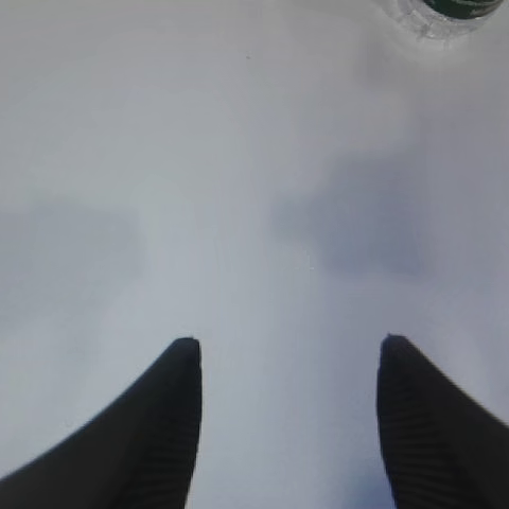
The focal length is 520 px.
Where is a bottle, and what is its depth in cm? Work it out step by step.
Pixel: (441, 20)
Endpoints: (397, 20), (485, 20)
Apparent span = 485 − 397 = 88 px
Physical span ≈ 4.8 cm
Depth = focal length × physical span ÷ apparent span = 520 × 4.8 ÷ 88 = 28.4 cm
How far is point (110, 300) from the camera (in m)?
0.275
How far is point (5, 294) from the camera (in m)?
0.271
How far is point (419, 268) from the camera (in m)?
0.291
